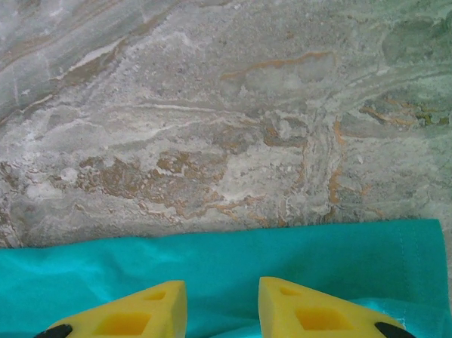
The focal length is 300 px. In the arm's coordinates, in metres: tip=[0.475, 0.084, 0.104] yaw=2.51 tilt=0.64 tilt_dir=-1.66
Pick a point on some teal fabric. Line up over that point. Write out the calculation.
Teal fabric: at (387, 267)
Spot straight below the gripper: (273, 254)
Error right in the image ≈ 0.058 m
Error up in the image ≈ -0.005 m
Image right, in the arm's axes = (cos(yaw), sin(yaw)) = (cos(2.51), sin(2.51)) = (-0.807, 0.590)
Image up, in the arm's axes = (-sin(yaw), cos(yaw)) = (-0.590, -0.807)
Move = error right × image right + error up × image up = 0.058 × (-0.807, 0.590) + (-0.005) × (-0.590, -0.807) = (-0.044, 0.038) m
New position = tip + move = (0.475, 0.084) + (-0.044, 0.038) = (0.431, 0.122) m
Distance to move = √((-0.044)² + 0.038²) = 0.058 m
Already lined up (within 0.02 m)? 0.058 ≥ 0.02, so no
